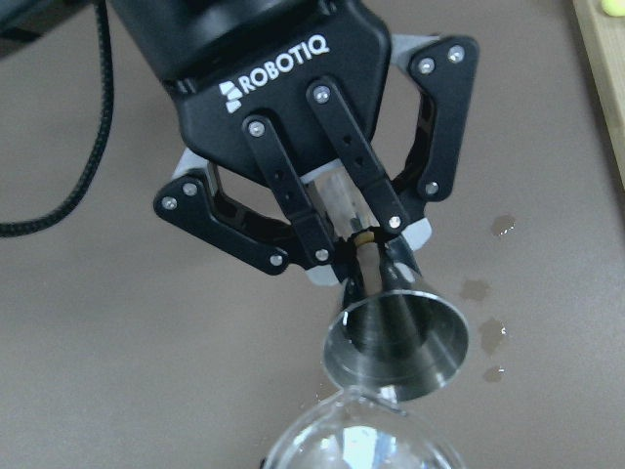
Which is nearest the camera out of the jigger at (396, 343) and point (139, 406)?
The jigger at (396, 343).
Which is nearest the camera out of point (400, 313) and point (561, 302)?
Point (400, 313).
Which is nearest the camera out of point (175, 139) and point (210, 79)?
Point (210, 79).
